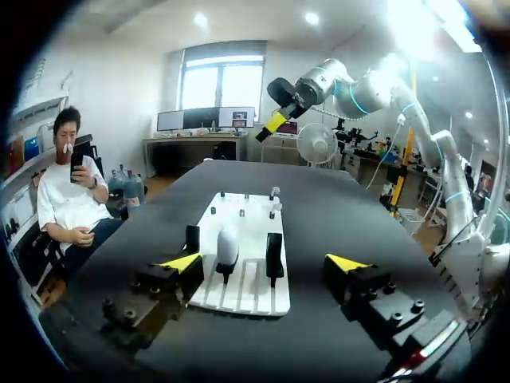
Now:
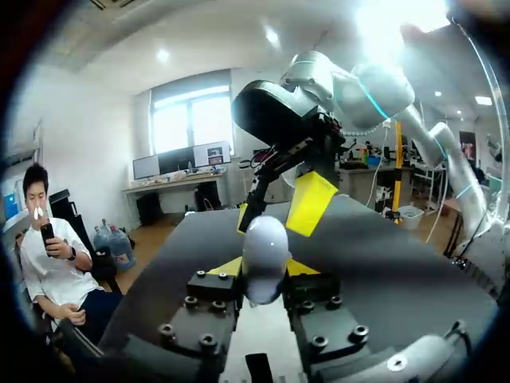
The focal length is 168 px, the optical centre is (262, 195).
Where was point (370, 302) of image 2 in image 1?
[329, 237]
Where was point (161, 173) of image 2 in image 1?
[184, 128]
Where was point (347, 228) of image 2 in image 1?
[333, 191]
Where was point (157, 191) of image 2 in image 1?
[178, 143]
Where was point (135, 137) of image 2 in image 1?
[164, 92]
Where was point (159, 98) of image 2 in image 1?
[192, 58]
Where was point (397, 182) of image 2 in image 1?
[400, 177]
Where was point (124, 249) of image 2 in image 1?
[137, 192]
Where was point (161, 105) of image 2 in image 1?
[193, 65]
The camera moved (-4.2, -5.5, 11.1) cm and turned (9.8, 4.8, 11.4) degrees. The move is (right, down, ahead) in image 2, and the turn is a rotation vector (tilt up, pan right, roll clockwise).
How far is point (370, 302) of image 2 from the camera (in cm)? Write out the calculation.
Match in image 1: (329, 237)
Lens distortion: too large to triangulate
Depth by eye ≈ 17.3 cm
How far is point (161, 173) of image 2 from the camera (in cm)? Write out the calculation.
Match in image 1: (184, 128)
Lens distortion: too large to triangulate
Depth by eye ≈ 231.8 cm
